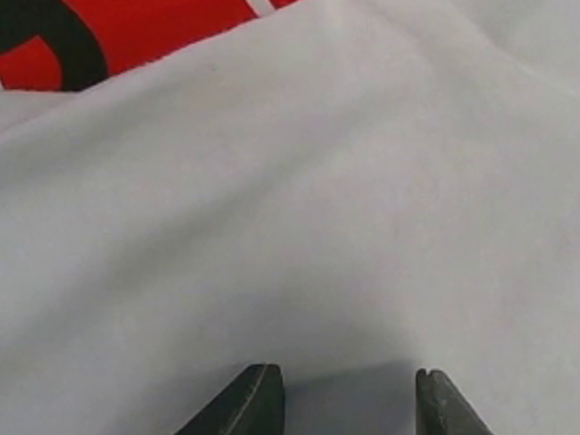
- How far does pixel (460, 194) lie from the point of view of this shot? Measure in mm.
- 149 millimeters
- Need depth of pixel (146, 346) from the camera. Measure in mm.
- 144 millimeters
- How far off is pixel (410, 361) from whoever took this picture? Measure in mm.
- 153 millimeters
